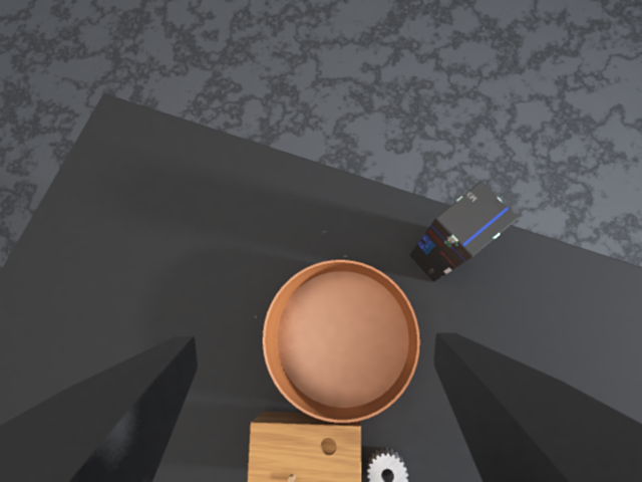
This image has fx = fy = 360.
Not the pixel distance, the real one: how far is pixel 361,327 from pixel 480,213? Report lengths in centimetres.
Approximately 16 cm
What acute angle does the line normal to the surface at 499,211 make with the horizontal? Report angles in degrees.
Approximately 90°
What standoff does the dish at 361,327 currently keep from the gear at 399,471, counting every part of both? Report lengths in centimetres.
Approximately 4 cm
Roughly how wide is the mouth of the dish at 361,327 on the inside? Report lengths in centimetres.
Approximately 12 cm
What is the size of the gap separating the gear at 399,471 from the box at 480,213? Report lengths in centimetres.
Approximately 15 cm
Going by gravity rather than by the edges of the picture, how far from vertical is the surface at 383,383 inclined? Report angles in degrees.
Approximately 89°
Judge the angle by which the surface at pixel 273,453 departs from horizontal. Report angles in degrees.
Approximately 0°
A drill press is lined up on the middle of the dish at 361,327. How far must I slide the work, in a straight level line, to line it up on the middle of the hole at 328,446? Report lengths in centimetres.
Approximately 8 cm
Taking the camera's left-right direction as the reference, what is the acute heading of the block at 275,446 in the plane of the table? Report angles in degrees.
Approximately 1°
